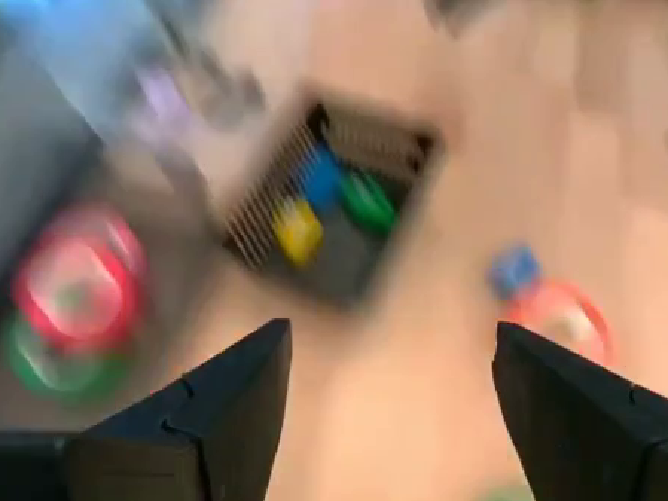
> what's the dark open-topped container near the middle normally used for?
holding and organizing small items
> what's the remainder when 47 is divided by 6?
The remainder is 5, since 6 times 7 is 42.
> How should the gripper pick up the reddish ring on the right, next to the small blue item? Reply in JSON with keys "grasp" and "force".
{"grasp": "close the fingers across the outer rim, keeping clear of the blue item beside it", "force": "gentle"}
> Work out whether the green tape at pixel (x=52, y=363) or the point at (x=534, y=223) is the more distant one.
The point at (x=534, y=223)
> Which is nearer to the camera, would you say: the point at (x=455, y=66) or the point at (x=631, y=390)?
The point at (x=631, y=390)
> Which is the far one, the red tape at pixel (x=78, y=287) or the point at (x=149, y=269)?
The point at (x=149, y=269)
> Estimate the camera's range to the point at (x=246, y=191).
Roughly 13.1 inches
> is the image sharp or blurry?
very blurry
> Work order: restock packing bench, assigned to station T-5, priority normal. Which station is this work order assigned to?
It's assigned to station T-5.
